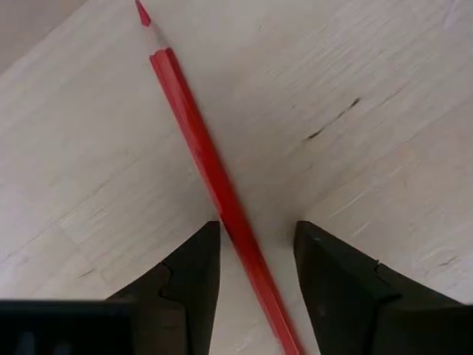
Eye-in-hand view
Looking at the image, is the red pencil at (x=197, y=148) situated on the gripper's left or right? left
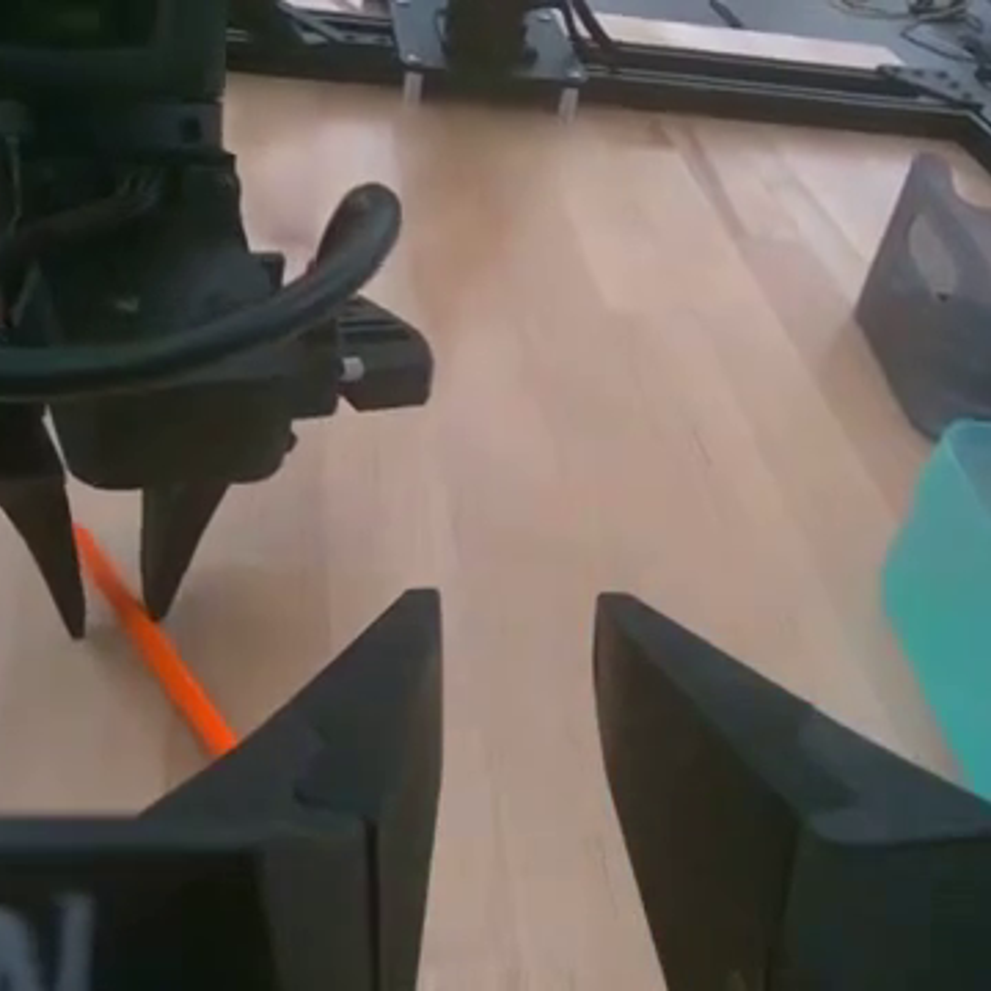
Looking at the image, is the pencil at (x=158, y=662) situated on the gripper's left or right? left
